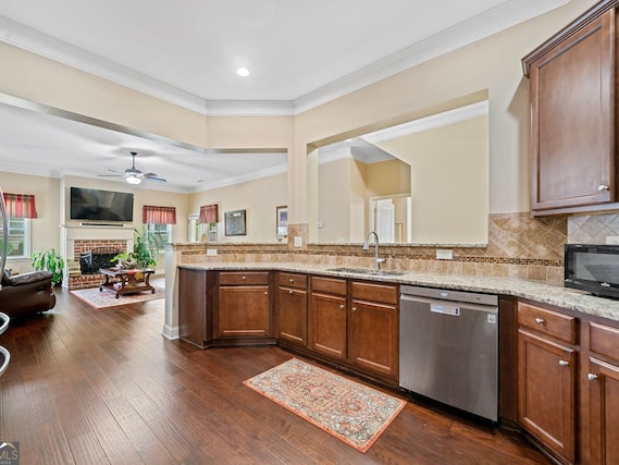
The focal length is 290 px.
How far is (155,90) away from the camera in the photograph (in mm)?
3250

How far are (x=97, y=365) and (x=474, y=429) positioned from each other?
124 inches

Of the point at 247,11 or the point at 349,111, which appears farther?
the point at 349,111

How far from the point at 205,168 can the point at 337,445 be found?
637 centimetres

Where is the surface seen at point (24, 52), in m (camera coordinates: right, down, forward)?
(-2.45, -1.54, 2.41)

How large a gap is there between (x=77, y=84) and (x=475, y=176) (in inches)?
175

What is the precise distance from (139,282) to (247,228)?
2.74 meters

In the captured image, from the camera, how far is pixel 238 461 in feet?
5.15

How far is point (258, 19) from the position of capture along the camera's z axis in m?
2.36

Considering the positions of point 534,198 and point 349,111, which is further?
point 349,111

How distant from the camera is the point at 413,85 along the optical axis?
9.23 feet

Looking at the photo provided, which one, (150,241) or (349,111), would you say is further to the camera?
(150,241)

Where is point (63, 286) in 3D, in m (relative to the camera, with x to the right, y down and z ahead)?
(-5.86, 1.29, 6.70)

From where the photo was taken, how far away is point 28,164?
635 cm

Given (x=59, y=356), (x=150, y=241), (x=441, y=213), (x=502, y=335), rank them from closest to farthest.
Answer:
(x=502, y=335), (x=59, y=356), (x=441, y=213), (x=150, y=241)

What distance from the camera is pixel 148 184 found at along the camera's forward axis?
8.40 meters

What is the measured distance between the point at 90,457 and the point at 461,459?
2.04 meters

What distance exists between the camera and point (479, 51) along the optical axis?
8.14ft

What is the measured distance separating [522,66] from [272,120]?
2.59 m

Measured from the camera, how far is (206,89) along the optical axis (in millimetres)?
3424

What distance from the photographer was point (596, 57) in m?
1.70

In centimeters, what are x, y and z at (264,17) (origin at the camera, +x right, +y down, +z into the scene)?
(-37, -174, 235)

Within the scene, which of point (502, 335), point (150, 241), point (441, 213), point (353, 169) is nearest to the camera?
point (502, 335)
